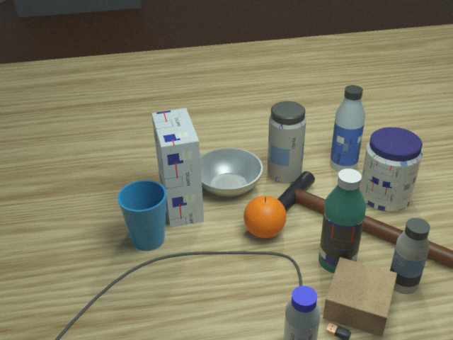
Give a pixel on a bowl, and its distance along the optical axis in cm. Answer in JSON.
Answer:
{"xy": [229, 171], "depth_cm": 97.2}

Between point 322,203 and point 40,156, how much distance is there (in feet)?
1.81

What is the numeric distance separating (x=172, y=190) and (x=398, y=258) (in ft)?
1.13

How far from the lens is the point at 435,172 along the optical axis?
0.97 metres

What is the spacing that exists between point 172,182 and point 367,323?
1.126 ft

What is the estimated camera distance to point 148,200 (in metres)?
0.83

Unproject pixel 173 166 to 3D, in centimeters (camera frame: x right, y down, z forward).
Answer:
(-7.9, -0.5, 79.3)

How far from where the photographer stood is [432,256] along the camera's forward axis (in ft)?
2.57

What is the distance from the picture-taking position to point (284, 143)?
2.929ft

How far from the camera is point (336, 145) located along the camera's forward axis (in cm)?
94.8

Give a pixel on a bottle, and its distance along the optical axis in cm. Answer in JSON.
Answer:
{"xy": [342, 221], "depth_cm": 71.6}

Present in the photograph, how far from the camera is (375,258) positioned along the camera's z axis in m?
0.80

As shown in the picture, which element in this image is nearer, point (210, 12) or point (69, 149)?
point (69, 149)

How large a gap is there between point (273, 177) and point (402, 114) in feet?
1.21

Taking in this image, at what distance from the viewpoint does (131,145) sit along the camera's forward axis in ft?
3.47

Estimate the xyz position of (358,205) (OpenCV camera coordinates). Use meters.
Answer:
(0.177, 0.048, 0.711)

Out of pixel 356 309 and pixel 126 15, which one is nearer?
pixel 356 309

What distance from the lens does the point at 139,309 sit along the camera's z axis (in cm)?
73.4

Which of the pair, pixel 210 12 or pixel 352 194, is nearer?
pixel 352 194
